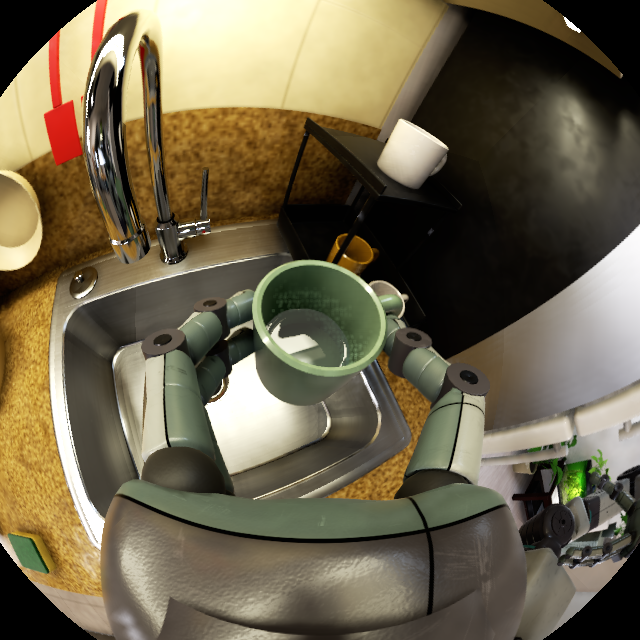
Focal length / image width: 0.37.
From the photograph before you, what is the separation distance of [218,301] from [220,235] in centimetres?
35.4

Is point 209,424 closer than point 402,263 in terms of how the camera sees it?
Yes

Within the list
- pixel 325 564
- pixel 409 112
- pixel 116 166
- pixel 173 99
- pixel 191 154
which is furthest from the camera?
pixel 409 112

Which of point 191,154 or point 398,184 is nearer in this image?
point 398,184

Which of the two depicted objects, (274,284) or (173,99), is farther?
(173,99)

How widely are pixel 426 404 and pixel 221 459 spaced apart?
38.3cm

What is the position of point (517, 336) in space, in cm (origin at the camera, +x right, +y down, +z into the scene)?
(31.0, 2.6, 27.7)

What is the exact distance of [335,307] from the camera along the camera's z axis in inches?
6.02

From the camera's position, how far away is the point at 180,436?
1.54 inches

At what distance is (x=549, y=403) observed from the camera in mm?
228

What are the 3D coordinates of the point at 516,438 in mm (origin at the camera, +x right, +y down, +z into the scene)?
(362, 218, 286)

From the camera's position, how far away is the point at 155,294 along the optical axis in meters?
0.339

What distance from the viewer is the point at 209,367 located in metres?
0.097

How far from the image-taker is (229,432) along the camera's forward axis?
1.308ft

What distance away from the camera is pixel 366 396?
351 millimetres

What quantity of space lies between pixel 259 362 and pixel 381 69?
46.4 cm

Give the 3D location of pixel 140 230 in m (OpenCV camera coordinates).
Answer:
(-0.103, -0.051, 0.101)

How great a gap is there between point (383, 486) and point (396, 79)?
0.666 meters

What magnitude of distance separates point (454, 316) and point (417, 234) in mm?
172

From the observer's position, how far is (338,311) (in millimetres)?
153

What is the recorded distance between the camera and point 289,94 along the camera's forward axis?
0.766ft

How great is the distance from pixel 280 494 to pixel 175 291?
36.2 cm

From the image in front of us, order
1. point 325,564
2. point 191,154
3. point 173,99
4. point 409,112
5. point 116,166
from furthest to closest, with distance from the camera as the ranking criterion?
point 409,112 > point 191,154 > point 173,99 > point 116,166 > point 325,564
